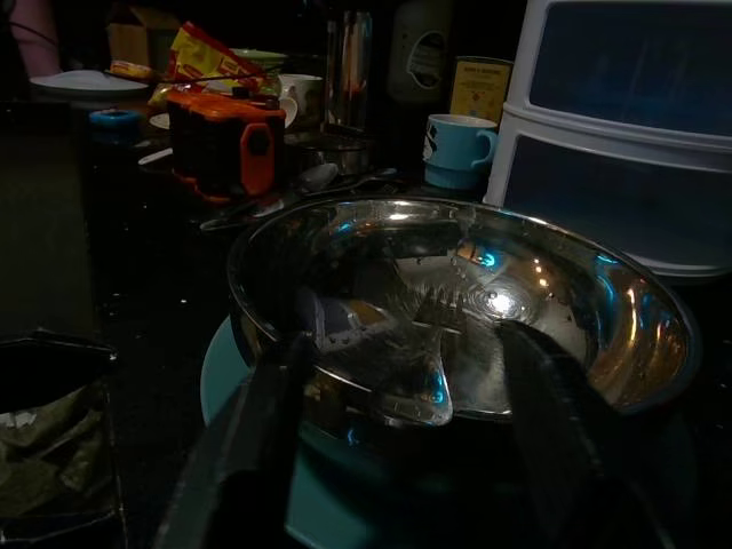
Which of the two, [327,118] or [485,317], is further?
[327,118]

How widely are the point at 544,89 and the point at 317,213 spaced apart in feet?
0.912

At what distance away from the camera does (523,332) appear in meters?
0.105

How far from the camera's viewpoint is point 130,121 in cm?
70.3

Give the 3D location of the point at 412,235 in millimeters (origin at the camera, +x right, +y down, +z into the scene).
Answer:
(25, -17, 247)

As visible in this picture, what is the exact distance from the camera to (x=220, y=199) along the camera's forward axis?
1.449 feet

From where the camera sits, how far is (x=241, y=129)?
42.2 cm

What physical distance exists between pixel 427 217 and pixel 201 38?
759 mm

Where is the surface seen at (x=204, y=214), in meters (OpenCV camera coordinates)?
(-0.145, -0.047, 0.418)

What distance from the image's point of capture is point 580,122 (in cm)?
36.1

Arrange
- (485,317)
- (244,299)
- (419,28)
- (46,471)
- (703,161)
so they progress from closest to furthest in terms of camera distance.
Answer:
(244,299), (485,317), (703,161), (419,28), (46,471)

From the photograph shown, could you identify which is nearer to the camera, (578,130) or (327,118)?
(578,130)

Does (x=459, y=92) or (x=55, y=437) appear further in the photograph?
(x=55, y=437)

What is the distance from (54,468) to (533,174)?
876mm

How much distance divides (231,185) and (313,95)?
477 millimetres

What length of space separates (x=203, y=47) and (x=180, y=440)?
0.815 meters

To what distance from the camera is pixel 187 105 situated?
1.478ft

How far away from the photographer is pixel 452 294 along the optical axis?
22.4cm

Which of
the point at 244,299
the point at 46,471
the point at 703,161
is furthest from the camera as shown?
the point at 46,471

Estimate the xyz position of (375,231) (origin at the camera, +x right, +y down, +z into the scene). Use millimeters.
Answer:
(6, -18, 242)

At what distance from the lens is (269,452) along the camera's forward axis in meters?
0.071

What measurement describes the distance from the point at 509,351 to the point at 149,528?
0.137 metres

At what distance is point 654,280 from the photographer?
18.6cm
